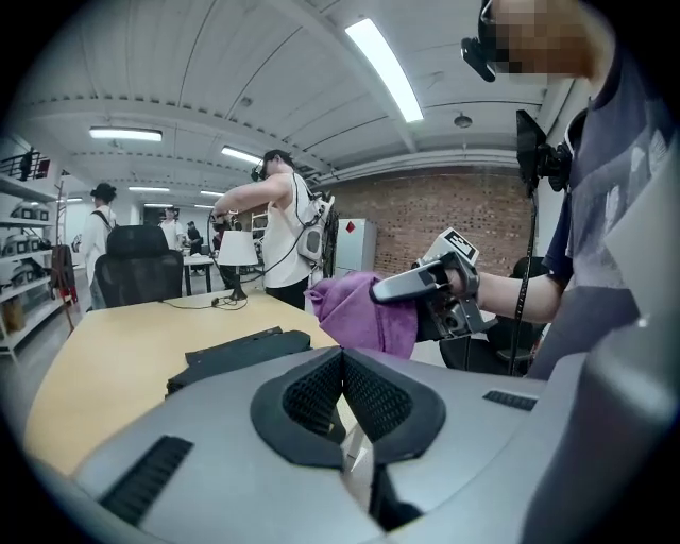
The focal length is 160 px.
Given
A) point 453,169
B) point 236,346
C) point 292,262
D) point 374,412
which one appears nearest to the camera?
point 374,412

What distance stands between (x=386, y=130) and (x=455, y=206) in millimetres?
1584

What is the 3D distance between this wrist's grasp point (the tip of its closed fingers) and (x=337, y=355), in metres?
0.015

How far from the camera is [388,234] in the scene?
2823 millimetres

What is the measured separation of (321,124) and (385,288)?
2.858 meters

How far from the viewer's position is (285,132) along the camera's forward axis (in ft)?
6.798

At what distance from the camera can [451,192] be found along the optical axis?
2093 millimetres

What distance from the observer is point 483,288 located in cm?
19.6

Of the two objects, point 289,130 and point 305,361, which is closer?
point 305,361

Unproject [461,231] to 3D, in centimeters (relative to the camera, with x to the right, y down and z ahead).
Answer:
(184.5, -60.8, 207.4)

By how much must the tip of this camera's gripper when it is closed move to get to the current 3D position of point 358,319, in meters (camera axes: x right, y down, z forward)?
(0.013, 0.004, 0.075)

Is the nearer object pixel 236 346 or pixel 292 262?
pixel 236 346

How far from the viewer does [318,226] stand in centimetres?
87.4

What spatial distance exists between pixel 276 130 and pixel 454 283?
124.16 inches

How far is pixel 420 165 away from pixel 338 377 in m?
2.985

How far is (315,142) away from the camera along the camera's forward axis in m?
2.421

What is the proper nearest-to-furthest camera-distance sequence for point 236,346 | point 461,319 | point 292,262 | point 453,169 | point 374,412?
point 374,412 → point 461,319 → point 236,346 → point 292,262 → point 453,169

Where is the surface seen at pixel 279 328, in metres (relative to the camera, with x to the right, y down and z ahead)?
(-0.215, 0.207, 0.534)

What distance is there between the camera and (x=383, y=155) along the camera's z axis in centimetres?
268.0

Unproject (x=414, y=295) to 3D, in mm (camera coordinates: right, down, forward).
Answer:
(86, 29, 175)

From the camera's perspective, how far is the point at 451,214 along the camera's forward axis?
213.9 centimetres

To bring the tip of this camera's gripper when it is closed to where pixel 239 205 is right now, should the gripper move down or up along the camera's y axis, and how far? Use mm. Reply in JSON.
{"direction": "up", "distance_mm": 349}

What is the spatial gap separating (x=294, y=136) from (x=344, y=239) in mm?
2015

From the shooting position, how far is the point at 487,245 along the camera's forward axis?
73.40 inches

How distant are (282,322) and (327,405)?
58.8cm

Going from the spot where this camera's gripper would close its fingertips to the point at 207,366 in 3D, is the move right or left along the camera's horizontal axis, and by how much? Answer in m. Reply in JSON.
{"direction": "left", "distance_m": 0.309}

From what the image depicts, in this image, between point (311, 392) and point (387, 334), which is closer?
point (311, 392)
